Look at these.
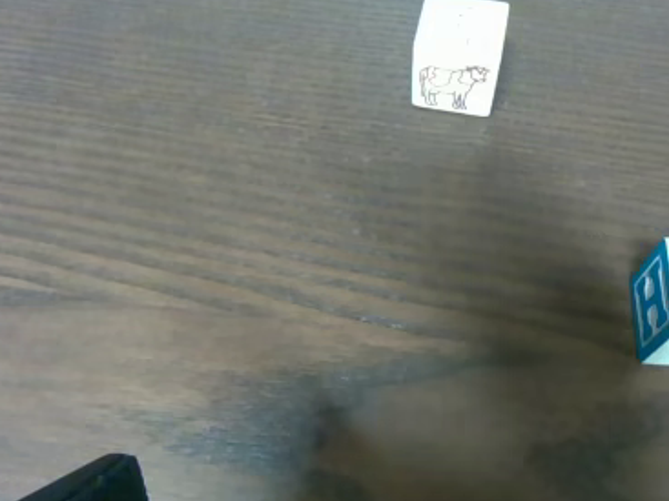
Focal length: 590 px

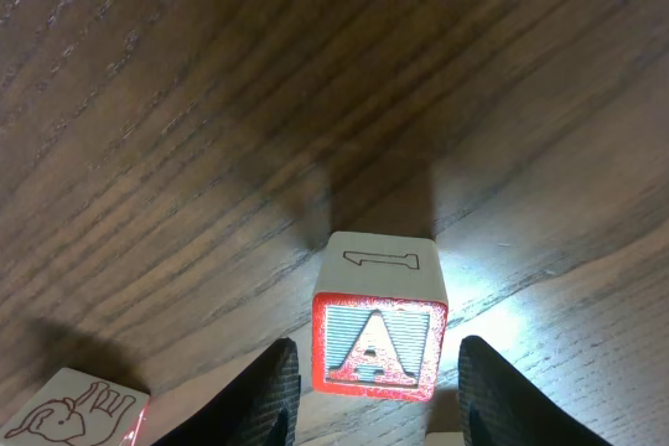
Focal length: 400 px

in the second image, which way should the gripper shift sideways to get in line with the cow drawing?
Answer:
Left.
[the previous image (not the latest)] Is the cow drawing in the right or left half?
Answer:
Right.
